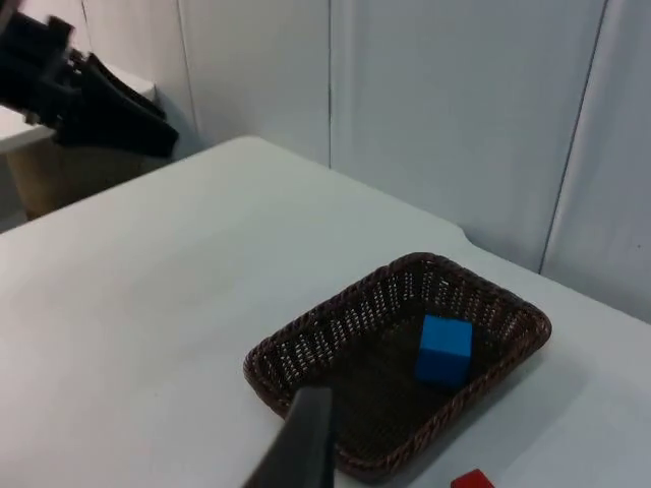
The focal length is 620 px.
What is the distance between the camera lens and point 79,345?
0.725 meters

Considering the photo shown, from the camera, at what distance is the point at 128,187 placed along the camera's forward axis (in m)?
1.023

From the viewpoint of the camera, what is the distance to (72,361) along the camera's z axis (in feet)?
2.309

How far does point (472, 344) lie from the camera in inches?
27.97

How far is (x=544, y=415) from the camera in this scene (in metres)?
0.645

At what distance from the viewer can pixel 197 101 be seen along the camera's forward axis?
126.0 cm

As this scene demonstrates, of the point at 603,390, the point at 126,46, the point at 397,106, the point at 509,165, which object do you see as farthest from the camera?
the point at 126,46

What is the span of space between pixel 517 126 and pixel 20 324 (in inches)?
25.90

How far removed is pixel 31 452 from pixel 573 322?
616mm

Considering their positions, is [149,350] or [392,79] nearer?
[149,350]

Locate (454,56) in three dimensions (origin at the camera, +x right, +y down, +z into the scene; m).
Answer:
(0.167, -0.264, 0.804)

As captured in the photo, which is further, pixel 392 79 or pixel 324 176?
pixel 324 176

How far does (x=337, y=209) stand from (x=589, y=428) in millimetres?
487

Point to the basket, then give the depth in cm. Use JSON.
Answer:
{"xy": [305, 351], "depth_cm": 65.7}

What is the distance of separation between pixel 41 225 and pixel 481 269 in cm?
64.5

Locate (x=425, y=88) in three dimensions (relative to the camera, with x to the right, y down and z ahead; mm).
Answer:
(139, -238, 857)

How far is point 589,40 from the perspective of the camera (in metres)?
0.681

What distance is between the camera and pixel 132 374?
0.687 m
